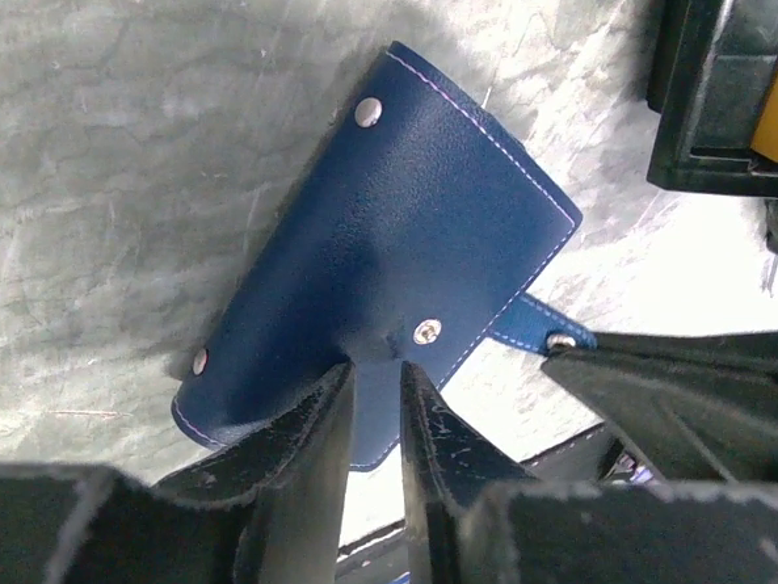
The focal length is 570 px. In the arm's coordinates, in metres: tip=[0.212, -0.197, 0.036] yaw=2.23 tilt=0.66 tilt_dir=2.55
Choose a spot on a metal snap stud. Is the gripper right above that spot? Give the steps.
Metal snap stud: at (368, 110)
Going straight down, the gripper lands at: (365, 363)
Offset right in the image ≈ 0.011 m
Offset up in the image ≈ 0.063 m
Image right, in the arm's axes = (cos(yaw), sin(yaw)) = (cos(2.23), sin(2.23)) = (-0.612, 0.790)
Image up, in the arm's axes = (-sin(yaw), cos(yaw)) = (-0.790, -0.612)
Move = offset right × image right + offset up × image up = 0.011 × (-0.612, 0.790) + 0.063 × (-0.790, -0.612) = (-0.057, -0.030) m
New position = tip + move = (0.212, -0.197) + (-0.057, -0.030) = (0.155, -0.227) m
Length of the move = √((-0.057)² + (-0.030)²) = 0.064 m
Lined up (within 0.02 m)? 0.064 ≥ 0.02, so no
